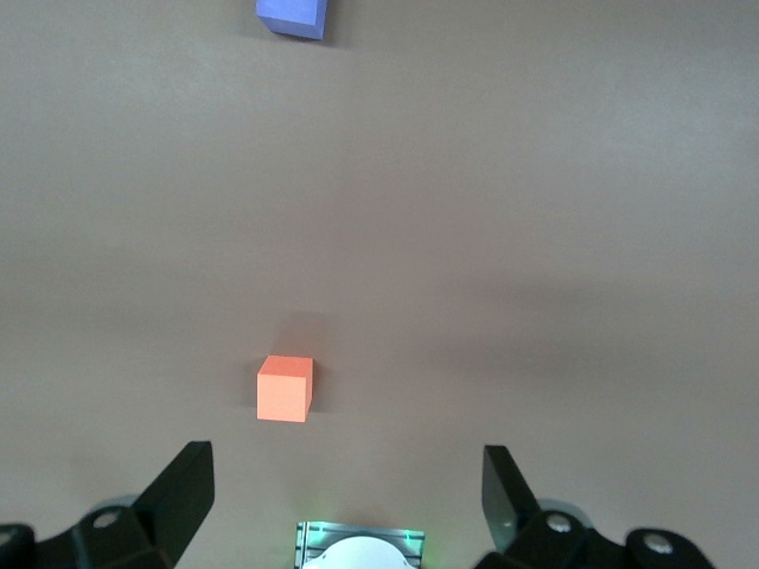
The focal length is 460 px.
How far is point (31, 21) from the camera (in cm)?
50.2
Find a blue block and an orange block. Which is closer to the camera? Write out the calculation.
Blue block: pixel (299, 18), depth ~ 45.2 cm
Orange block: pixel (286, 378), depth ~ 56.3 cm
Depths: 45.2 < 56.3
Closer to the camera: blue block
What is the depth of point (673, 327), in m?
0.61
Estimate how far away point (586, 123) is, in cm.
53.7
